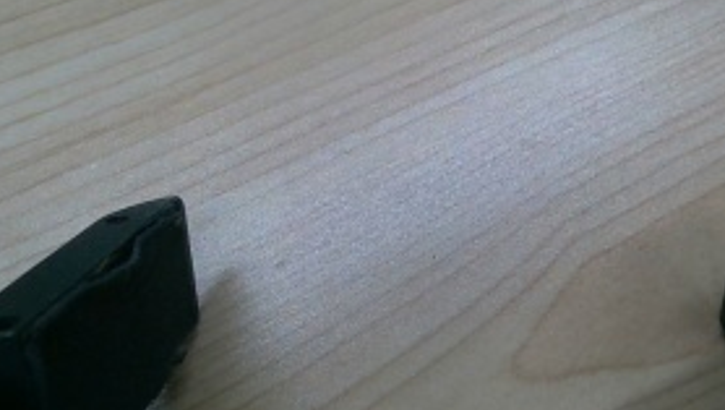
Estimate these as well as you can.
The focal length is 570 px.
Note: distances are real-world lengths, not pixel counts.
Can you estimate how far the spot at (502, 306) is from the spot at (621, 233)?
Answer: 0.027 m.
Is the spot at (621, 233) further back in the scene than the spot at (512, 27)?
A. No
B. Yes
Answer: A
Estimate depth: the spot at (624, 322).
A. 0.096 m
B. 0.200 m
Answer: A
What is the depth value of the spot at (355, 150)?
A. 0.201 m
B. 0.114 m
Answer: B
How far off is the spot at (348, 377) from whoever took this picture?
A. 0.095 m
B. 0.052 m
Answer: A
What distance separates the spot at (606, 356) from the camera?
A. 0.027 m
B. 0.174 m
C. 0.094 m
D. 0.051 m
Answer: C
What's the camera's distance to the spot at (502, 306)?
A. 0.099 m
B. 0.025 m
C. 0.013 m
D. 0.050 m
Answer: A
